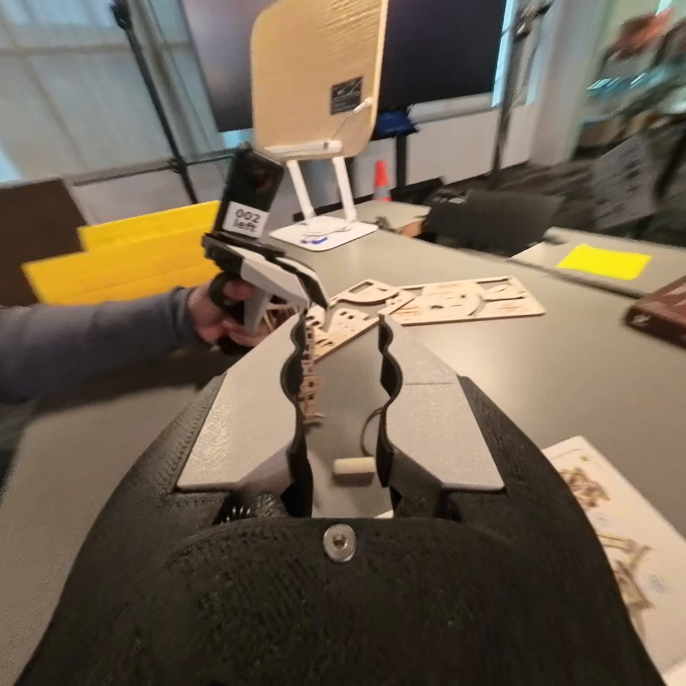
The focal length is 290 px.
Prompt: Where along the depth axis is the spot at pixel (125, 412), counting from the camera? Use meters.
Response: About 0.273 meters.

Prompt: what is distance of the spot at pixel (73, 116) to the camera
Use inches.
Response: About 76.4 inches.

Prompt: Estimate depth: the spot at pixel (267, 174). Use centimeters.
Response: About 26.8 centimeters.

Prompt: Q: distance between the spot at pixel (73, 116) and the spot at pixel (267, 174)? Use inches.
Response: About 109.4 inches.

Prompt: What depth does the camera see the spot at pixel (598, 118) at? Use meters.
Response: About 4.102 meters.

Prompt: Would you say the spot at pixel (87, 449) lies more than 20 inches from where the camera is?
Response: No.

